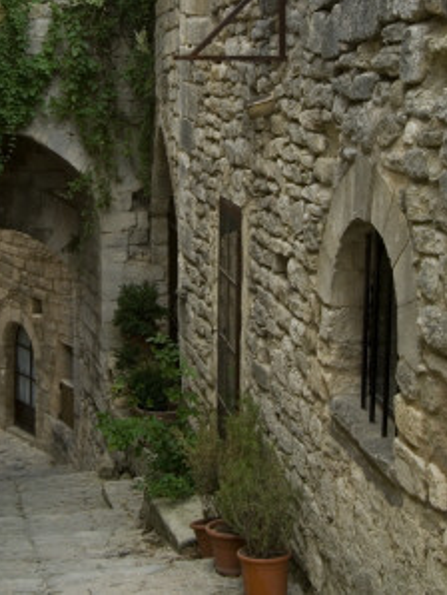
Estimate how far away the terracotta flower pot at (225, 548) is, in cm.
618.4
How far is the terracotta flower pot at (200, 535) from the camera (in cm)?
661.3
